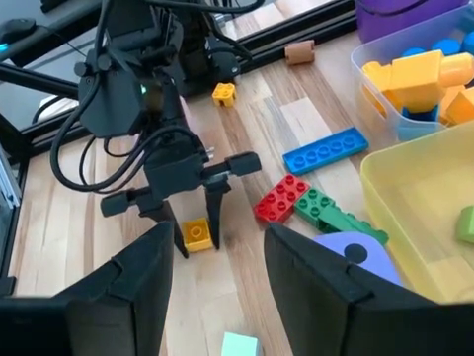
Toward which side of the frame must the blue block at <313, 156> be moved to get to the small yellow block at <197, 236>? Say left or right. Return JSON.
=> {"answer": "left"}
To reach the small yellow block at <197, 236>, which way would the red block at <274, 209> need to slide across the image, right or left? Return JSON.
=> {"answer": "left"}
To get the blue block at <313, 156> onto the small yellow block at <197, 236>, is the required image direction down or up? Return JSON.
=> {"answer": "down"}
